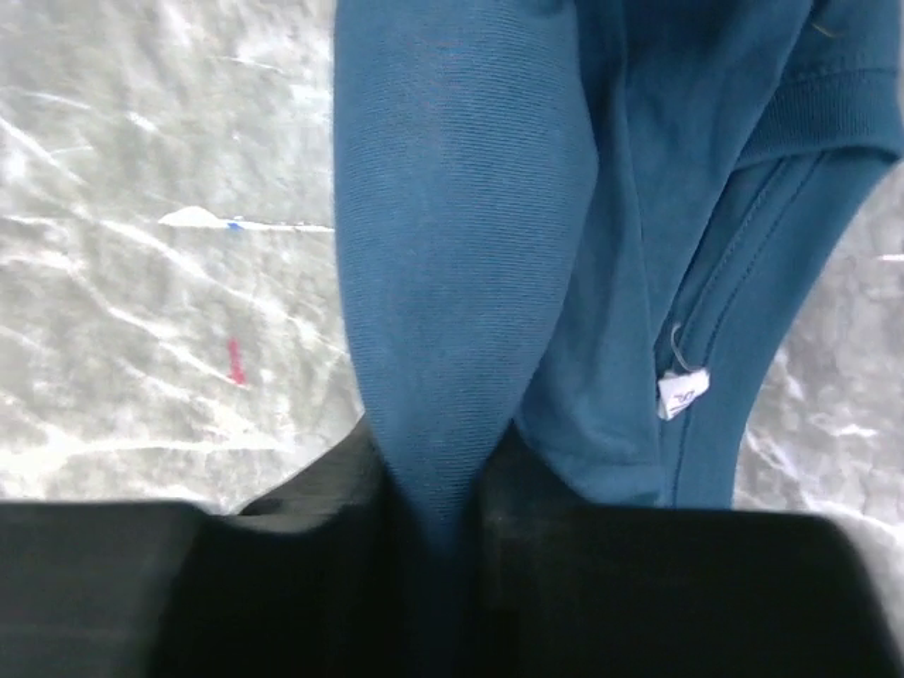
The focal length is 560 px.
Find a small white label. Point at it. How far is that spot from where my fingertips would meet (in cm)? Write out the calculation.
Where the fingertips would meet: at (443, 405), depth: about 14.9 cm
Small white label: at (680, 389), depth: about 16.5 cm
Ahead = object depth - fingertip depth = 16.5 - 14.9 = 1.6 cm
Right of the fingertips: about 7.0 cm
Down from the fingertips: about -0.3 cm
Total distance = sqrt(ahead^2 + right^2 + down^2) = sqrt(1.6^2 + 7.0^2 + (-0.3)^2) = 7.2 cm
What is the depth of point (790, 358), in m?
0.169
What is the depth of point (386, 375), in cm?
10.3
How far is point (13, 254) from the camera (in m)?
0.196
